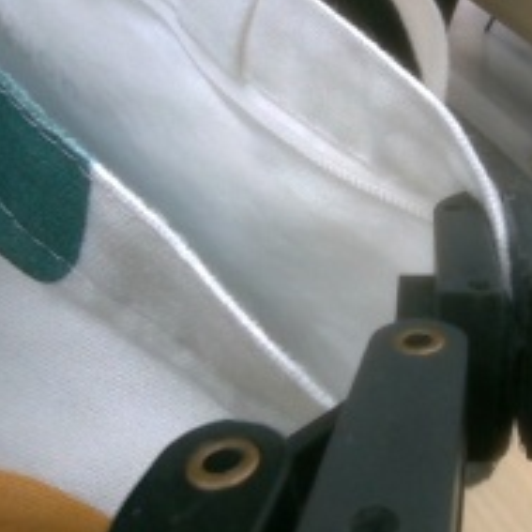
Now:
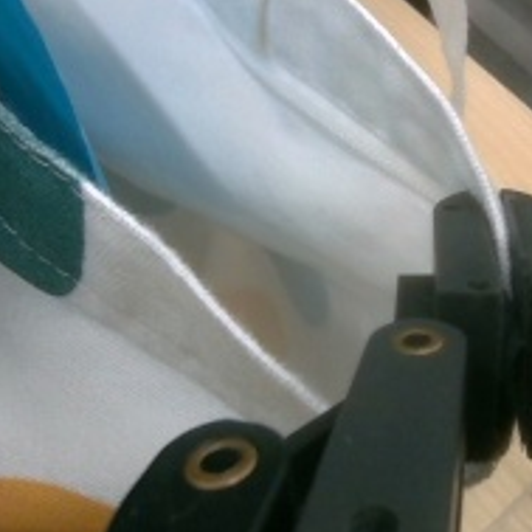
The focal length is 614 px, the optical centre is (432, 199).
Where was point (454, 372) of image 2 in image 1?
on the gripper
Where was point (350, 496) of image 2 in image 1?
on the gripper
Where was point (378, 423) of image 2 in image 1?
on the gripper
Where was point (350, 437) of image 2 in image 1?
on the gripper
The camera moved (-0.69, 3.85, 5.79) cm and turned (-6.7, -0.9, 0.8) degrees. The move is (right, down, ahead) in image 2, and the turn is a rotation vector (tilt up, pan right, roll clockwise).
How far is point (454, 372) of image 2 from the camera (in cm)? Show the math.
In image 1: it moves with the camera, so can't triangulate
Depth by eye ≈ 6.5 cm
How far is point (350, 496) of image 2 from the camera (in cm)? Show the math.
In image 1: it moves with the camera, so can't triangulate
Depth by eye ≈ 5.0 cm
